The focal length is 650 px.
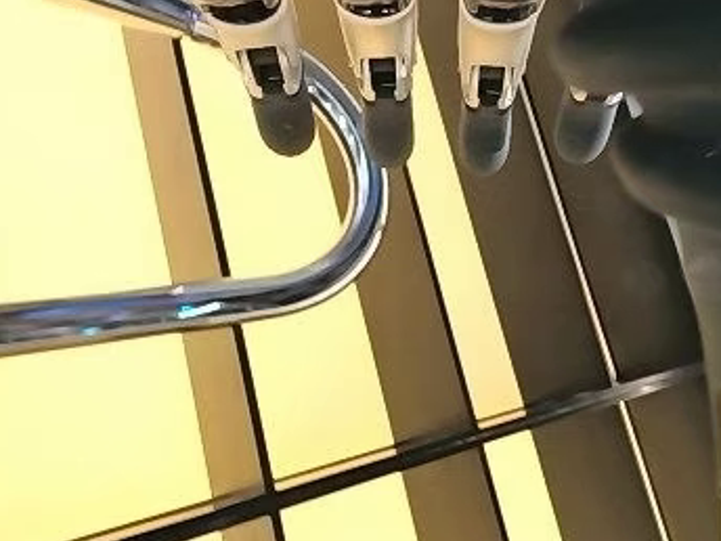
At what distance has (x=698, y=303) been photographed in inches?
2.84

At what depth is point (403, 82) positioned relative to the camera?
0.576 feet

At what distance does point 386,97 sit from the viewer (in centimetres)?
17.8

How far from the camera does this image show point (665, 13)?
0.054 metres

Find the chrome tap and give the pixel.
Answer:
(160, 292)

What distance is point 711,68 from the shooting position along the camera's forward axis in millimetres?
53

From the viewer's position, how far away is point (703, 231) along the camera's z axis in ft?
0.205
